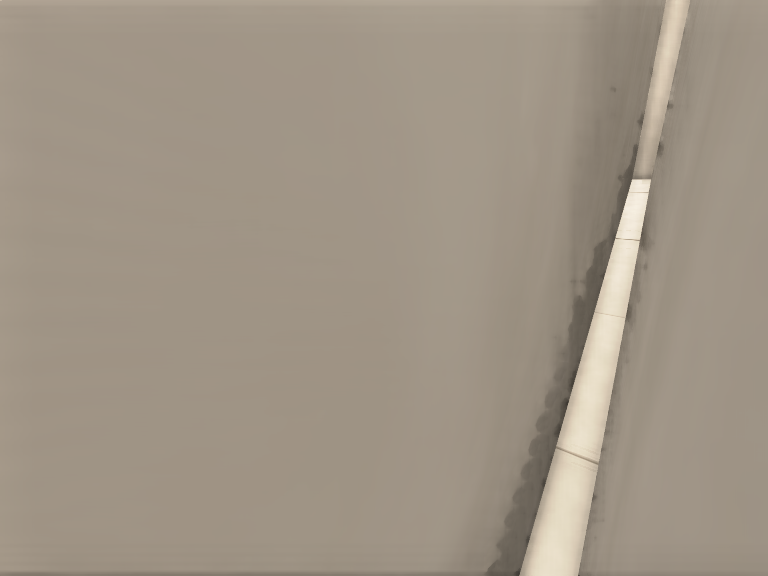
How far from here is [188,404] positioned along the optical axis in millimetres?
62

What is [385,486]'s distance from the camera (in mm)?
131

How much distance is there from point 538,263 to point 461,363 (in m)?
0.151

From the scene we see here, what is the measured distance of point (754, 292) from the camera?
67mm

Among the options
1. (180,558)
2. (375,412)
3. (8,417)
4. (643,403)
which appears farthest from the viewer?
(643,403)

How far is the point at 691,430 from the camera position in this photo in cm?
9.0

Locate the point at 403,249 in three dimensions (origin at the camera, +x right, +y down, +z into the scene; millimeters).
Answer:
(6, -12, 112)

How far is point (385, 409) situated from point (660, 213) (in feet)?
1.493

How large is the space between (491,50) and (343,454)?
15.9 cm

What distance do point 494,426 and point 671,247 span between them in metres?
0.167

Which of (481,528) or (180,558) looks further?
(481,528)

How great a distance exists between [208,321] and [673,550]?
118 mm

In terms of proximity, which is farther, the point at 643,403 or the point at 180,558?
the point at 643,403

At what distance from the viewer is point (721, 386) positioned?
0.075 metres

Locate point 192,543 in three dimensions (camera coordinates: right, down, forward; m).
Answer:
(-0.037, 0.049, 0.068)

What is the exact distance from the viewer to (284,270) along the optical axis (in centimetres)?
7.5

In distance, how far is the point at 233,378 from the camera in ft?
0.226

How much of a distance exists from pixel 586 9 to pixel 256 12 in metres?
0.319

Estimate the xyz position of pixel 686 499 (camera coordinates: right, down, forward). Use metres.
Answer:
(0.071, 0.050, 0.082)

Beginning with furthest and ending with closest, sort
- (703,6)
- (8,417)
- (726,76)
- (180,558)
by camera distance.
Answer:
1. (703,6)
2. (726,76)
3. (180,558)
4. (8,417)

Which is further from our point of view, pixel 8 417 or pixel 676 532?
pixel 676 532

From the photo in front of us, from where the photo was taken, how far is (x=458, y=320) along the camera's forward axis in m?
0.162

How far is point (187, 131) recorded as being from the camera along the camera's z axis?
5.5cm
